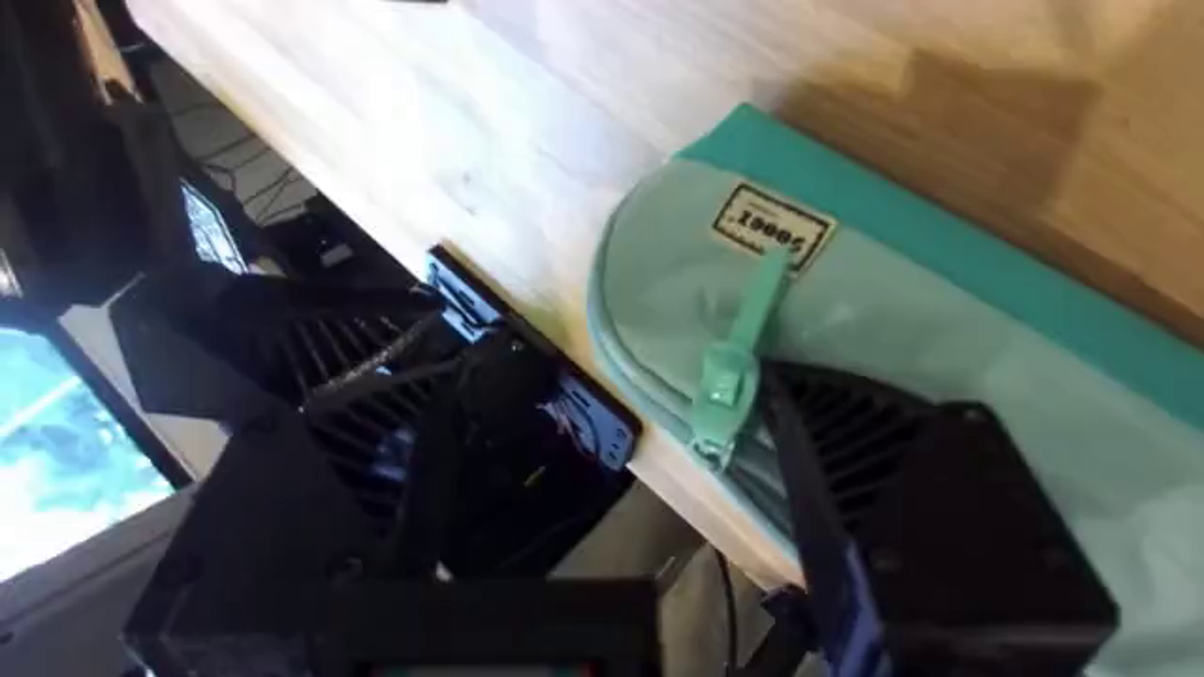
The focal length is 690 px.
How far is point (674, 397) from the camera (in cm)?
19.5
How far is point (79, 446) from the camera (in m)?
2.29
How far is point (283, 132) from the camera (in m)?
0.56
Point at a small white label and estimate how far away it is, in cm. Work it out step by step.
Position in the image: (762, 222)
Edges: (727, 205), (820, 249)
Apparent span = sqrt((820 - 727)^2 + (249 - 205)^2) = 103 px
Real span: about 3.2 cm
Depth = focal length * real span / apparent span = 690 * 3.2 / 103 = 21.4 cm
